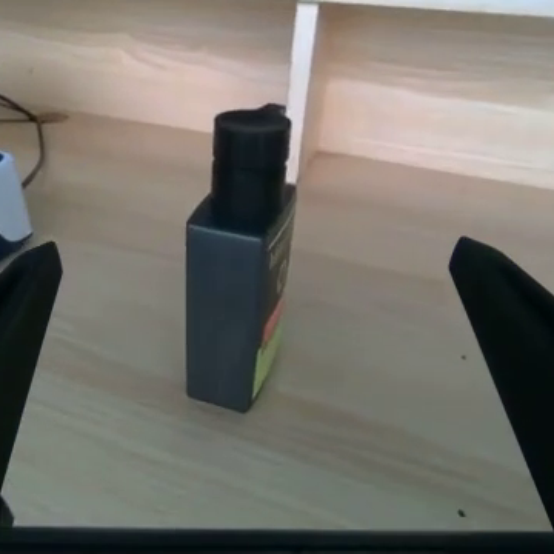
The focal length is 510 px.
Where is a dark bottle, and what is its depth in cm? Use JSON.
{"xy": [240, 223], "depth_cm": 20.5}
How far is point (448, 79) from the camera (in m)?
0.485
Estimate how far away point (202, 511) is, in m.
0.220
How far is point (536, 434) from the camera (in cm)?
9.0
